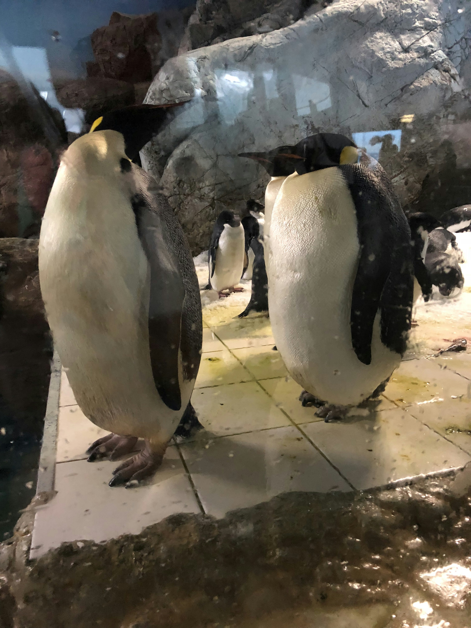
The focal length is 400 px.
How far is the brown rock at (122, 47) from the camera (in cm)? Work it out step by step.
Edges: (126, 14), (126, 81)
Physical size ≈ 12.1 cm
Apparent size = 81 − 14 = 67 px
Distance from the camera = focal length × physical size / apparent size = 400 × 12.1 / 67 = 72.2 cm
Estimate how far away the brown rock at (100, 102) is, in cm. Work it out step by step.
Edges: (57, 97), (134, 88)
Physical size ≈ 13.6 cm
Apparent size = √((134 − 57)² + (97 − 88)²) = 78 px
Distance from the camera = focal length × physical size / apparent size = 400 × 13.6 / 78 = 69.7 cm
